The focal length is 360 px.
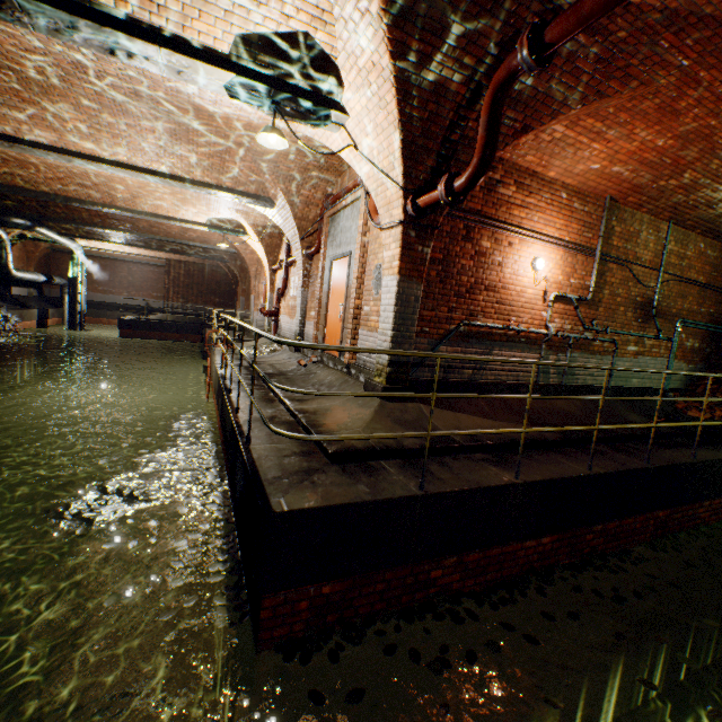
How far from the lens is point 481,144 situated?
386 centimetres

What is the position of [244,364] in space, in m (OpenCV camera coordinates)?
(-3.18, 0.11, 9.83)

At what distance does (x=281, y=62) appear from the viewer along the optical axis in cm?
432

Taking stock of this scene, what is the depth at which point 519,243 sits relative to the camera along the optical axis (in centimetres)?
642

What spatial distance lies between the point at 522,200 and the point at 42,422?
897 inches

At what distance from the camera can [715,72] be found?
4109 mm

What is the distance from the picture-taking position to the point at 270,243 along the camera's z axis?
1374cm

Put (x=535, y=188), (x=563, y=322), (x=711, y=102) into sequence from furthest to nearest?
1. (x=563, y=322)
2. (x=535, y=188)
3. (x=711, y=102)

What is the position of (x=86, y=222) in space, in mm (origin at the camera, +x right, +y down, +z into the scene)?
(-11985, -6029, 15750)

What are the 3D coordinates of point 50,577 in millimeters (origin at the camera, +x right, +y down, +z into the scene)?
(-7291, 5068, 8469)

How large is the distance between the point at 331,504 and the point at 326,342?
18.6 feet

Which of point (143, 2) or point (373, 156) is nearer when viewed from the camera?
point (143, 2)

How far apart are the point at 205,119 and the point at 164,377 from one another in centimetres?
2198

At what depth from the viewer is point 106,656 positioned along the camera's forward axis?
21.7ft

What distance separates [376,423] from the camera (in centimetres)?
488

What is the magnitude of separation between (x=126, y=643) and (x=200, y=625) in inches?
56.2

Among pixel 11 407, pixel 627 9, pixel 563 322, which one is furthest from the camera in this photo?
pixel 11 407

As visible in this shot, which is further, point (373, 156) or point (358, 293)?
point (358, 293)

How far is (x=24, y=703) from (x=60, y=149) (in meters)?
10.2

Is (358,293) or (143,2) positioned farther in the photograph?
(358,293)

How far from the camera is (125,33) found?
3871 mm

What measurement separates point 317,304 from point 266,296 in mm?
8178

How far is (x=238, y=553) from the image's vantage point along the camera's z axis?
4.07 meters
